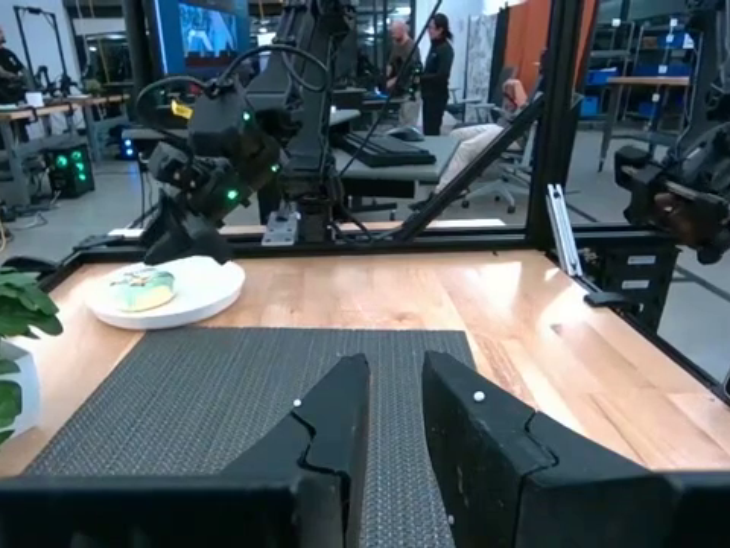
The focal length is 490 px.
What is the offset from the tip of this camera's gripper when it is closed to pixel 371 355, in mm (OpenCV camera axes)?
(1, 64, 399)

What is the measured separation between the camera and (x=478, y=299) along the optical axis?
0.633m

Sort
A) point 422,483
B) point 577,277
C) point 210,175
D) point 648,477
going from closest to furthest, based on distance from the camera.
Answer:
point 648,477, point 422,483, point 210,175, point 577,277

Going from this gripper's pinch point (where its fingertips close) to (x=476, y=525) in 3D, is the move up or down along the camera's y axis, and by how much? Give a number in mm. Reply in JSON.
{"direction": "down", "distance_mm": 18}

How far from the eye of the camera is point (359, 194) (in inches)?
42.81

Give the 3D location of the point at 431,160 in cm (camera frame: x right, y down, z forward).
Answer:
(14.5, -25.1, 110.4)

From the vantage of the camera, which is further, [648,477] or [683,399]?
[683,399]

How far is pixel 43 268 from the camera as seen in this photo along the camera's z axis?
0.672 meters

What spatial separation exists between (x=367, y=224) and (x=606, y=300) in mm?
403

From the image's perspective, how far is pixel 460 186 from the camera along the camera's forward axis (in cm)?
76.7

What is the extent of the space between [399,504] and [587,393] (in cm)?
21.9

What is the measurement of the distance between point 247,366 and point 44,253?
3.264m

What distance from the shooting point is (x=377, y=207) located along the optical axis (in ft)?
3.568

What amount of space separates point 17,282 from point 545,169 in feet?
2.265

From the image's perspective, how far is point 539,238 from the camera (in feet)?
2.622

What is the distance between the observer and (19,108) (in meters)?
3.731

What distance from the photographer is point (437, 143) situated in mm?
1298

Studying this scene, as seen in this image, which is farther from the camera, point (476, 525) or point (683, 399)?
point (683, 399)

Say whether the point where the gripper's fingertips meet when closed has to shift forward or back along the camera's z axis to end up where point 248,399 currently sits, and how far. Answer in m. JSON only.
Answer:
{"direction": "forward", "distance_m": 0.328}

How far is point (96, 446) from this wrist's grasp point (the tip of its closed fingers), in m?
0.363

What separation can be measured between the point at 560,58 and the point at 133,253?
694 millimetres

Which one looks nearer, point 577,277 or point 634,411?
point 634,411

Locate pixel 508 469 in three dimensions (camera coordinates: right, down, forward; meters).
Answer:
(0.018, 0.025, 0.062)

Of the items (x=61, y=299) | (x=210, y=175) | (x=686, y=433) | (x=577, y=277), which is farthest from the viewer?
(x=577, y=277)

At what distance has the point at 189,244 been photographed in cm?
55.8

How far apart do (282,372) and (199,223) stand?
0.184 m

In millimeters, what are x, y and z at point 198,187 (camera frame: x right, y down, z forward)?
(-184, -94, 535)
